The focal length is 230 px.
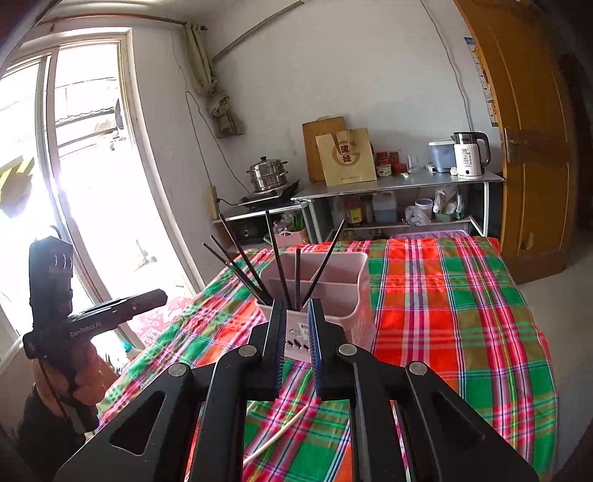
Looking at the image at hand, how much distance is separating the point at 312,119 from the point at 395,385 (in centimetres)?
169.1

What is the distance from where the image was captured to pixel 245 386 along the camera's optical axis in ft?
0.208

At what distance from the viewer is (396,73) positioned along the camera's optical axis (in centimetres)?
106.1

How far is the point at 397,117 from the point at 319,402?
1578 millimetres

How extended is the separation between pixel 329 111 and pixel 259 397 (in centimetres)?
167.4

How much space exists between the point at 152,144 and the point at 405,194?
1700 mm

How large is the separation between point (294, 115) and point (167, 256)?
1.386 metres

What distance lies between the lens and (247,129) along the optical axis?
1639mm

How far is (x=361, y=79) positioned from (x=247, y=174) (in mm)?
1174

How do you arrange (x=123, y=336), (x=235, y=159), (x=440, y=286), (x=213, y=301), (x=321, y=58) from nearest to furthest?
(x=440, y=286), (x=213, y=301), (x=123, y=336), (x=321, y=58), (x=235, y=159)

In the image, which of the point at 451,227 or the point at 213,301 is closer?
the point at 213,301

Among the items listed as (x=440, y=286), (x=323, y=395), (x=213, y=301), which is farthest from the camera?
(x=213, y=301)

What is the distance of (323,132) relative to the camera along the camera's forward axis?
1429 mm

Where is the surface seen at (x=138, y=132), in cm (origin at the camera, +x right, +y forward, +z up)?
(-100.6, 106.7, 74.7)

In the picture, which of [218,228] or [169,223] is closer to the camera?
[169,223]

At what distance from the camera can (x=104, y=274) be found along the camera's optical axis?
93.56 inches

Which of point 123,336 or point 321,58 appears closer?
point 123,336

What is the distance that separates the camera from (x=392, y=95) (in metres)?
1.155

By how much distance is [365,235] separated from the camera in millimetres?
1607

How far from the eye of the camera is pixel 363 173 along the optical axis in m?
1.256

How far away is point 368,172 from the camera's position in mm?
1240

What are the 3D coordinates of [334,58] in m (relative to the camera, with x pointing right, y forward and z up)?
(0.273, 1.157, 1.323)

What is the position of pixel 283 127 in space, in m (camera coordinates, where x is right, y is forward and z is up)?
(-0.087, 1.548, 0.911)
